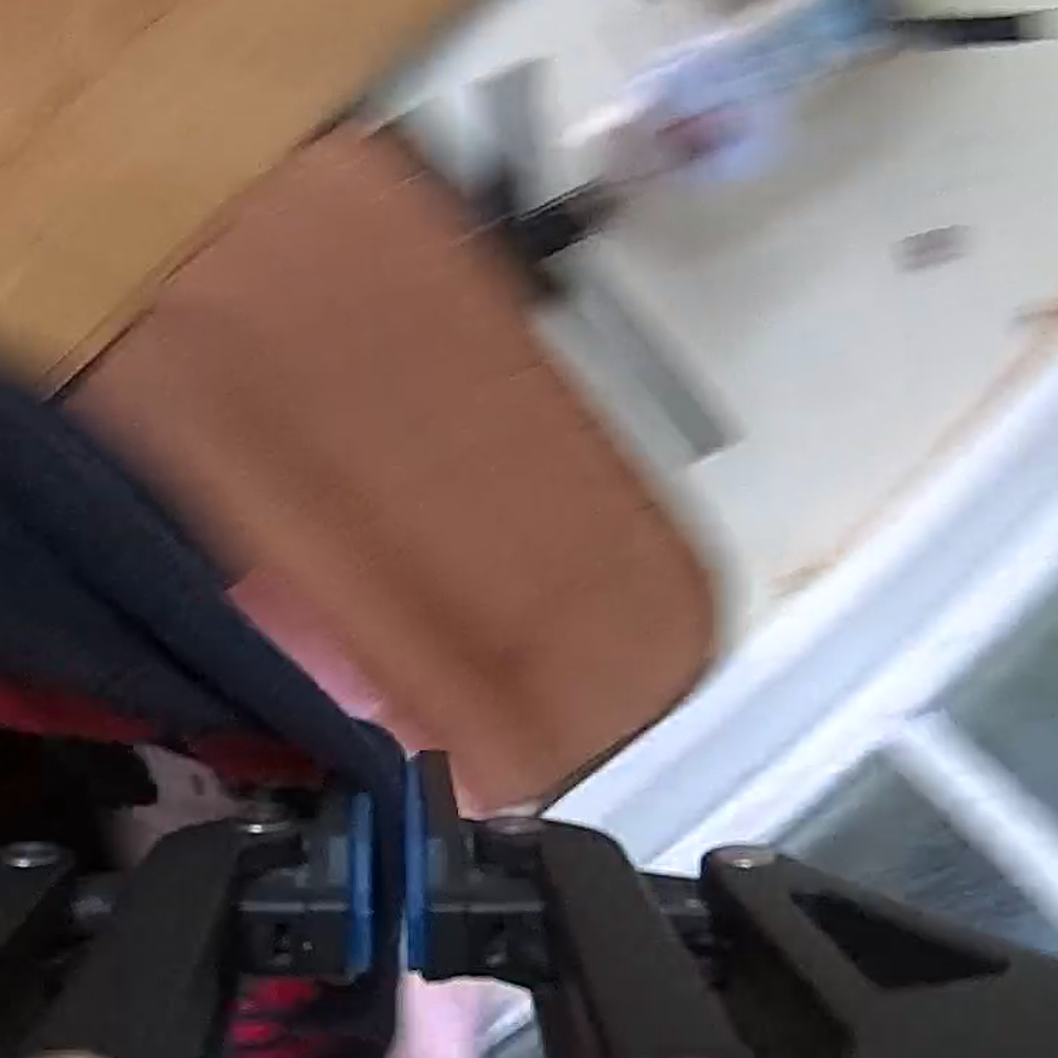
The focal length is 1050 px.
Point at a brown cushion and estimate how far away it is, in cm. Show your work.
Location: (338, 386)
Edge pixels: (211, 239), (640, 728)
Size in the image = √((640 - 211)² + (728 - 239)²) = 651 px
True size ≈ 30.5 cm
Depth = focal length × true size / size in the image = 1050 × 30.5 / 651 = 49.2 cm
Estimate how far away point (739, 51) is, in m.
0.38
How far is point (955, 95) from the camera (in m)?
0.45
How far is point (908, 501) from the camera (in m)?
0.49
